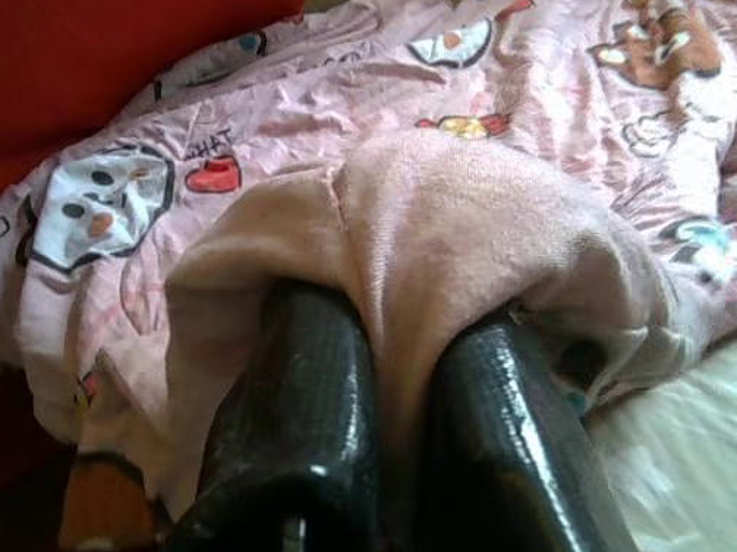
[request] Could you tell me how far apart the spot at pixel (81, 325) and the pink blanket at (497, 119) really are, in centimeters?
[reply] Around 50.0 centimeters, point to point.
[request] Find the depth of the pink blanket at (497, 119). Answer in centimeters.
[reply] I'd estimate 69.2 centimeters.
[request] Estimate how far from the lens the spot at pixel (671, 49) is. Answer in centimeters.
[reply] Looks like 78.0 centimeters.
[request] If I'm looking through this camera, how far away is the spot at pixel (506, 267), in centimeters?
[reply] Approximately 7.1 centimeters.
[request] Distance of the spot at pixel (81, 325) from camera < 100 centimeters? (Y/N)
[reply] Y
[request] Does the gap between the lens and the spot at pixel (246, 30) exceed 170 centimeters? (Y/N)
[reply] N
